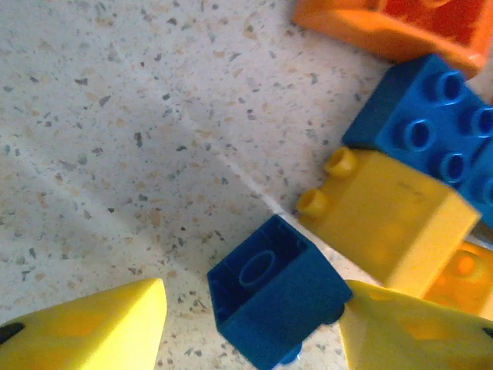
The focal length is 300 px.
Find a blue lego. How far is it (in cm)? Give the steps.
Position in the image: (276, 288)
Opposite edges: (227, 339), (320, 251)
Size in the image = √((320 - 227)² + (339 - 251)²) = 128 px
Actual size ≈ 3.1 cm
Distance from the camera = focal length · actual size / size in the image = 300 · 3.1 / 128 = 7.3 cm
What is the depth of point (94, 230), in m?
0.09
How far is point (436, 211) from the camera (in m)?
0.08
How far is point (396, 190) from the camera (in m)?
0.08
